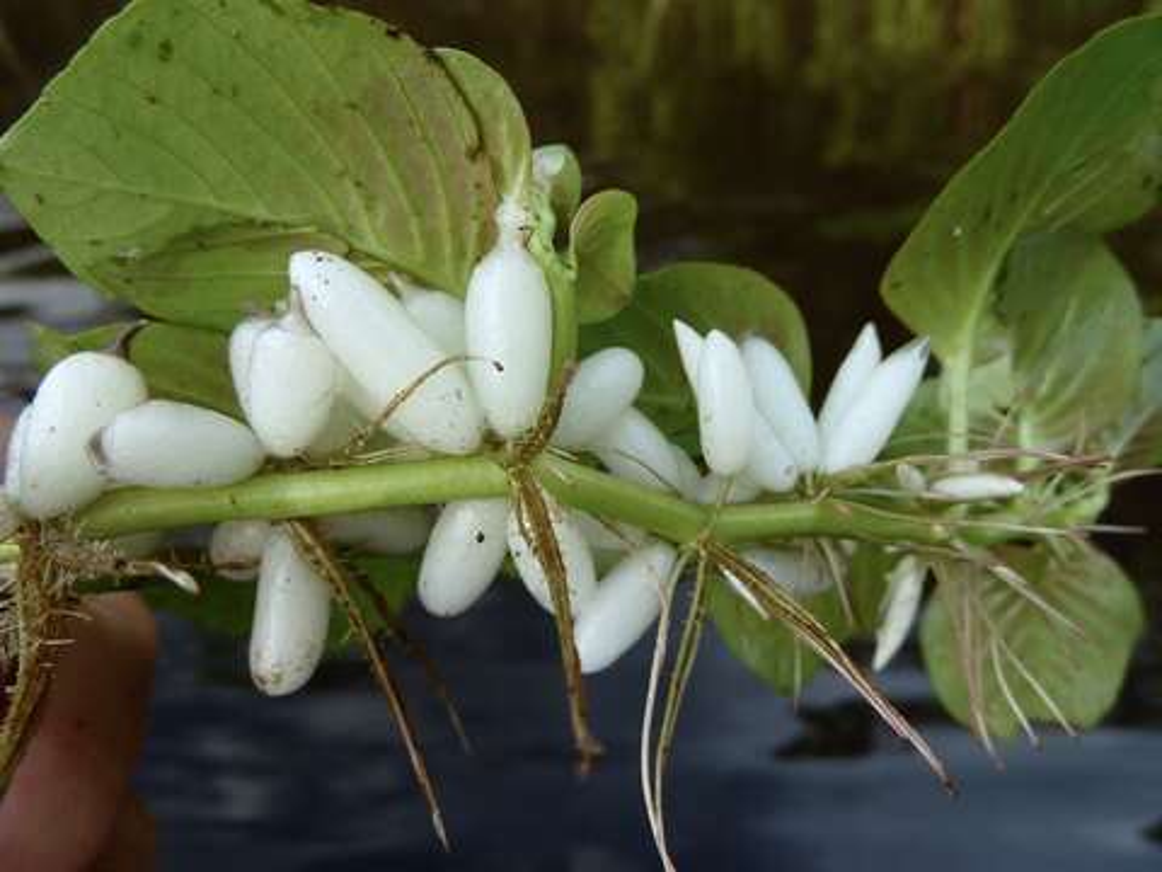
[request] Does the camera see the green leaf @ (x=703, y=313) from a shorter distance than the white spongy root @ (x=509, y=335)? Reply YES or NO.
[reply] NO
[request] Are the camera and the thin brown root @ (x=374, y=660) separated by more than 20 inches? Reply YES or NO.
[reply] NO
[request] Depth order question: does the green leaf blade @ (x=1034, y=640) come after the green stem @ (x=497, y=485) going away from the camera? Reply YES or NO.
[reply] YES
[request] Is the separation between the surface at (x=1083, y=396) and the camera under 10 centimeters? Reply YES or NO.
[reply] NO
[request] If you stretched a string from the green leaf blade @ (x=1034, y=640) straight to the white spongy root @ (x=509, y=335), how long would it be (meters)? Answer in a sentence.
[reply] distance from the green leaf blade @ (x=1034, y=640) to the white spongy root @ (x=509, y=335) is roughly 0.098 meters
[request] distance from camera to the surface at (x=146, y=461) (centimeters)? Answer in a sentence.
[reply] The surface at (x=146, y=461) appears at a camera distance of 24.2 centimeters.
